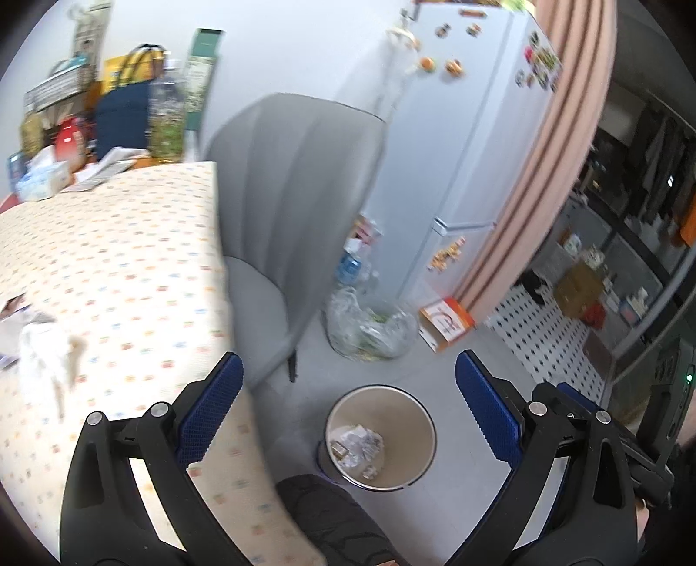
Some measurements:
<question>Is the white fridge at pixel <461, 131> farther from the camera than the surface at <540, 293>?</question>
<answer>No</answer>
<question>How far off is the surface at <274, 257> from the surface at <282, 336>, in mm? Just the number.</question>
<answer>207</answer>
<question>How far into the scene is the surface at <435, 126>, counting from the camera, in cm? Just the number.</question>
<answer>78.2</answer>
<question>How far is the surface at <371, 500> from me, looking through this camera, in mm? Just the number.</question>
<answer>654</answer>
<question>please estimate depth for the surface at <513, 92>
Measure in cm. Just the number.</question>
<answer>56.3</answer>
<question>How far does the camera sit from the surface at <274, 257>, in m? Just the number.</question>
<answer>0.658</answer>
